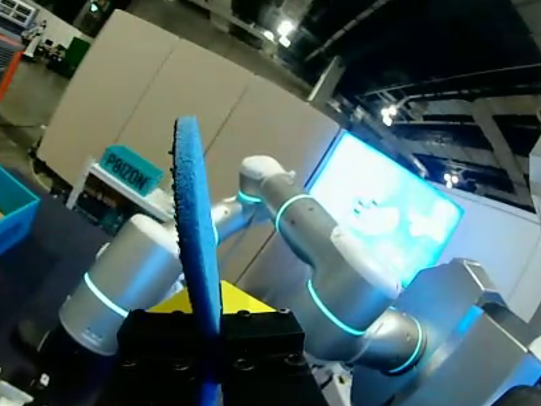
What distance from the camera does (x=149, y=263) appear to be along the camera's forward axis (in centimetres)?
29.8

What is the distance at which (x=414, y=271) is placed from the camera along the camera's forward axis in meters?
1.719

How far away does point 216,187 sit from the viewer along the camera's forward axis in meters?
2.207

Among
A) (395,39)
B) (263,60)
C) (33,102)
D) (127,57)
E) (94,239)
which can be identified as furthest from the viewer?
(263,60)

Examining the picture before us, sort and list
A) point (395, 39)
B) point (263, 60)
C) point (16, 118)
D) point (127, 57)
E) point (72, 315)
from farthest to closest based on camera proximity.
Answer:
1. point (263, 60)
2. point (395, 39)
3. point (16, 118)
4. point (127, 57)
5. point (72, 315)

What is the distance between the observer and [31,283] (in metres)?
0.502

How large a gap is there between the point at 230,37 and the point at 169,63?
5.542 metres

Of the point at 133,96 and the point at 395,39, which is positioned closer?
the point at 133,96

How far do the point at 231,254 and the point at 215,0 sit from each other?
6.662m

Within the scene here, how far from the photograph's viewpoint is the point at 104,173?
1576 millimetres

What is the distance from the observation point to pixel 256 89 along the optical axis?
2.102m

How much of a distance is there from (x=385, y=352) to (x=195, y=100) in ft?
7.156

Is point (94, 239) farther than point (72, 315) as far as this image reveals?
Yes

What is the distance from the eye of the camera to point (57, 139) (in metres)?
2.090

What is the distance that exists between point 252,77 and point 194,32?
5.838 meters

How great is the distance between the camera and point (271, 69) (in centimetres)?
692.1

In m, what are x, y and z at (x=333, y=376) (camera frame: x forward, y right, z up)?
(2.054, 0.612, -1.484)

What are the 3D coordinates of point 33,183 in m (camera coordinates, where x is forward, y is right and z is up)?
(0.826, -0.935, 0.055)

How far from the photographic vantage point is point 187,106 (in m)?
2.118

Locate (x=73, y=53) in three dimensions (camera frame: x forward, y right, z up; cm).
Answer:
(451.2, -434.1, 337.3)

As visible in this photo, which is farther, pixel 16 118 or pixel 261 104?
pixel 16 118

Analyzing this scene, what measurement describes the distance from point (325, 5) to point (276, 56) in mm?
2567

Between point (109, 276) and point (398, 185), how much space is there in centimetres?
183.8
